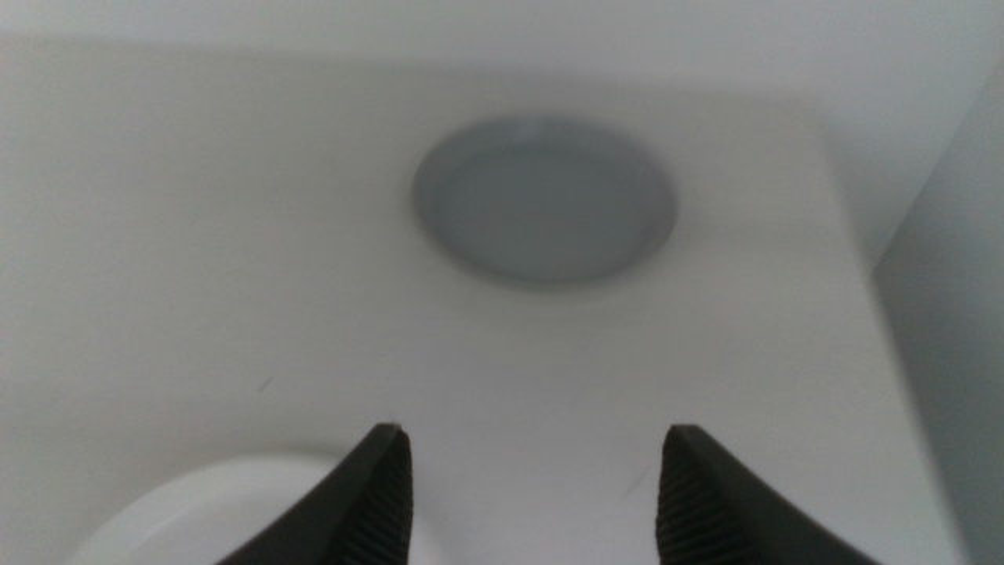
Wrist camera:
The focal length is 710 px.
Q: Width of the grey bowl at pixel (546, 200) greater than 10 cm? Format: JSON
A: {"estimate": true}
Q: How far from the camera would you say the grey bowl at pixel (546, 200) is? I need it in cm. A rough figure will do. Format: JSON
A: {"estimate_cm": 50}
